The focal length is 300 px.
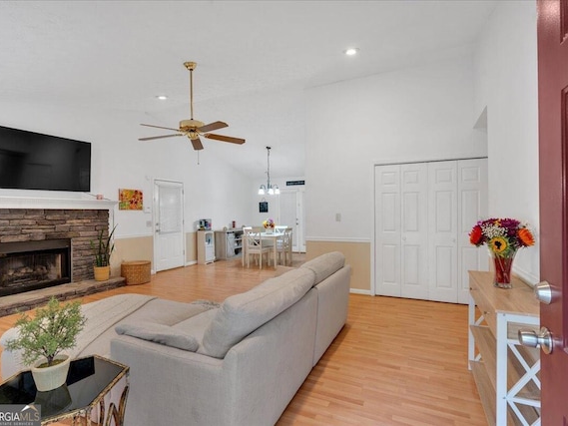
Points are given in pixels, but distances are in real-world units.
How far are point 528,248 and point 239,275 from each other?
488 cm

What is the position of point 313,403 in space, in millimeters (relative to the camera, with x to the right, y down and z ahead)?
(204, 1278, 2020)

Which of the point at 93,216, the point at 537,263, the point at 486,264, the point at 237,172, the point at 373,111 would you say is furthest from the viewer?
the point at 237,172

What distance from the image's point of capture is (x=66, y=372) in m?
1.28

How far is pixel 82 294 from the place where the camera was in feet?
15.8

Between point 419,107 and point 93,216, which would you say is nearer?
point 419,107

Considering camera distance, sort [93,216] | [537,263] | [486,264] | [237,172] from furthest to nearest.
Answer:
[237,172], [93,216], [486,264], [537,263]

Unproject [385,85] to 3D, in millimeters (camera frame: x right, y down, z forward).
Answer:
(1514, -1892, 4415)

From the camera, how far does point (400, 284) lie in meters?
4.40

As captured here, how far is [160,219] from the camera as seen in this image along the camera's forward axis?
664 centimetres

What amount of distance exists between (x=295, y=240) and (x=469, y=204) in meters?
6.01

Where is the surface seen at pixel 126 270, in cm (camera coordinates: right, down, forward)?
(-278, 102, 548)

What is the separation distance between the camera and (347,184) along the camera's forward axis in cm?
467

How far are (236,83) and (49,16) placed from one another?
7.43 feet

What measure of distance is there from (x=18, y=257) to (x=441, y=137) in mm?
6338

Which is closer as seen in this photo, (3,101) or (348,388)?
(348,388)

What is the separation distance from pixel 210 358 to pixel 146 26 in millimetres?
3014

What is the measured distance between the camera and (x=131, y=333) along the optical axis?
5.69 feet

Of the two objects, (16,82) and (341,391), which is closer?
(341,391)

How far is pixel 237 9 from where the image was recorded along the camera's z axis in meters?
2.74

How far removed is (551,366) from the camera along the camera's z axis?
2.43ft

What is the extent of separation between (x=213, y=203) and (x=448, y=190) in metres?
5.84

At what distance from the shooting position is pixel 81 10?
2.61 metres
